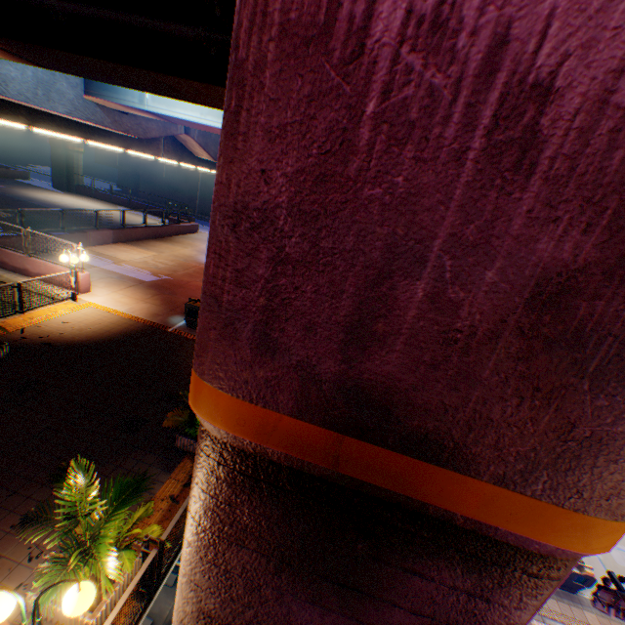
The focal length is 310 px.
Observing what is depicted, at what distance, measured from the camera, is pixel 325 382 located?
2.02 meters

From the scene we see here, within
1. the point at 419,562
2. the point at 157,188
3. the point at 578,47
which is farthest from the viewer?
the point at 157,188

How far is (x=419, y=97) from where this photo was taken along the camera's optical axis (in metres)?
1.46

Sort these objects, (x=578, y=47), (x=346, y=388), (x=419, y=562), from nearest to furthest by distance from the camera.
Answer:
(x=578, y=47) → (x=346, y=388) → (x=419, y=562)

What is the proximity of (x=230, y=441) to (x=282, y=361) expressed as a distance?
2.88 ft

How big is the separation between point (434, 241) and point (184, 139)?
21.1m

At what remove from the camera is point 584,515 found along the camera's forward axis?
1961 mm

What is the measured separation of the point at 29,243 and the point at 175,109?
882 cm

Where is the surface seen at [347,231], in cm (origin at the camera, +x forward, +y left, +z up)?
(171, -19, 44)

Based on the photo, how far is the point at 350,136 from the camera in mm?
1562

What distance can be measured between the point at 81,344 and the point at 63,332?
1.03 m

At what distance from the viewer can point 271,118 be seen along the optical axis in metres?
1.62

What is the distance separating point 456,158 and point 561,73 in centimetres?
49

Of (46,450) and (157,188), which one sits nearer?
(46,450)

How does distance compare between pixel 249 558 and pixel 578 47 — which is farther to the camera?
pixel 249 558

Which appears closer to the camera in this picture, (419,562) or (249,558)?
(419,562)

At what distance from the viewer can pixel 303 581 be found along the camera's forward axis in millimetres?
2730

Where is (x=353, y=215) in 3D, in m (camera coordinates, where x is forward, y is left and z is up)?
(1.67, -0.22, 0.52)

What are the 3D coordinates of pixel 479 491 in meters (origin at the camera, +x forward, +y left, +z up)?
(2.05, -1.10, -1.17)

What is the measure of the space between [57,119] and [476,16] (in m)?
16.1

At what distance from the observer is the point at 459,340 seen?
5.81 ft

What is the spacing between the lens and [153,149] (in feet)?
56.6

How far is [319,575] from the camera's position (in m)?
2.67
